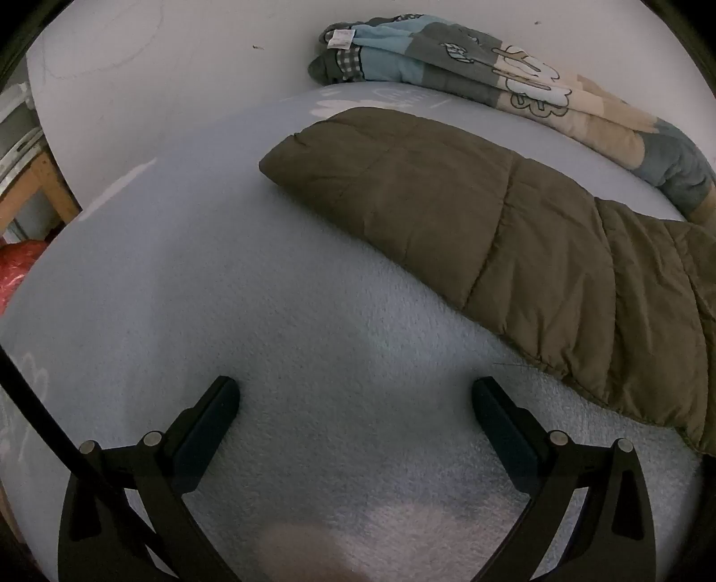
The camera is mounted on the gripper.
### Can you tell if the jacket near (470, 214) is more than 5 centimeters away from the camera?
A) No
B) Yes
B

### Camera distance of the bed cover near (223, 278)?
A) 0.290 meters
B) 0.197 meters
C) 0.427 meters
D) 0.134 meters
D

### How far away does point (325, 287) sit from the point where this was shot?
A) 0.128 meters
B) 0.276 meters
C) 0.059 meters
A

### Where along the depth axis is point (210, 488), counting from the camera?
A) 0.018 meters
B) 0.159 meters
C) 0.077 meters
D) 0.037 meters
C

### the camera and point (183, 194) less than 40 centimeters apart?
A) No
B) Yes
B

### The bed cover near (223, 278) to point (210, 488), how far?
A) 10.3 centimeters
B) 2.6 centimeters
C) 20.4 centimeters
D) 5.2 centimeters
A

